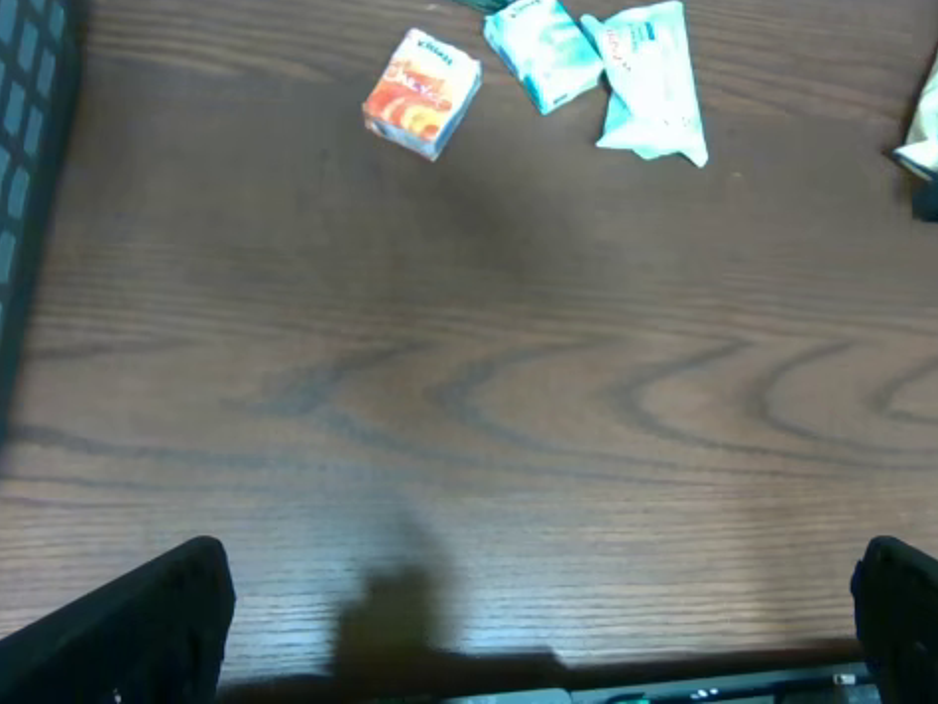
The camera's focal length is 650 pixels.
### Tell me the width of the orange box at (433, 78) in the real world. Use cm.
5.6

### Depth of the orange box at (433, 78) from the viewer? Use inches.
16.6

